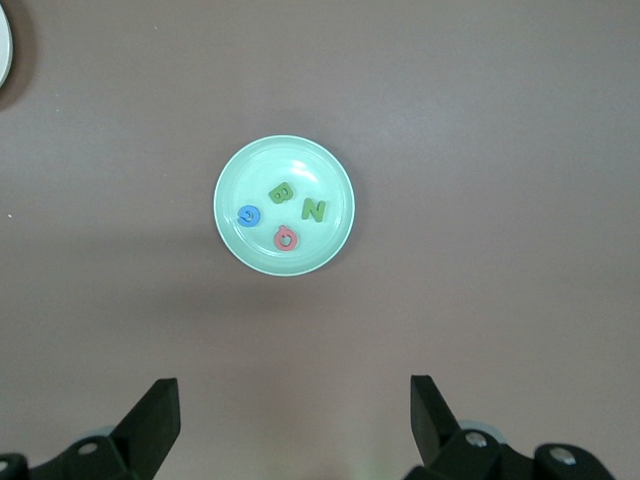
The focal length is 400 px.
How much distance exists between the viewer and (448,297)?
0.60 meters

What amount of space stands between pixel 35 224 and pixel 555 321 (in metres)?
0.81

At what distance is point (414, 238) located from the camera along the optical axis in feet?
1.92

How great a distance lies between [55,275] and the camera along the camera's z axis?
60.2cm

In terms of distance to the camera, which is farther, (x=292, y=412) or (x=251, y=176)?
(x=292, y=412)

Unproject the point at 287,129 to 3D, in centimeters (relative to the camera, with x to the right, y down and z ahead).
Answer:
(-4.6, -15.7, 56.1)

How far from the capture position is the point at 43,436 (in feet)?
2.13

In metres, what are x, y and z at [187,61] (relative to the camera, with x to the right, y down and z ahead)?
(-0.185, -0.250, 0.548)

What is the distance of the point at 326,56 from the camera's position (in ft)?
1.78

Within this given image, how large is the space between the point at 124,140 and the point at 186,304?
0.26 metres

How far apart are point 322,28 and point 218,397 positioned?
57.6 cm

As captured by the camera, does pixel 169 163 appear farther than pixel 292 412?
No

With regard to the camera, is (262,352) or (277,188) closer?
(277,188)

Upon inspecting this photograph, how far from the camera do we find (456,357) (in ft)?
2.01

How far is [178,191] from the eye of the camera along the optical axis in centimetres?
57.8

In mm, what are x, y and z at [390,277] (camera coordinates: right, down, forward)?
(106, 56, 594)

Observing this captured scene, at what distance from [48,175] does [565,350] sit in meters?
0.83

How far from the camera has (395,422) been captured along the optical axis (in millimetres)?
634

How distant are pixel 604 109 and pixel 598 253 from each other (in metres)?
0.21

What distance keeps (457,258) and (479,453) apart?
518 mm

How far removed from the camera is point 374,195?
22.64 inches
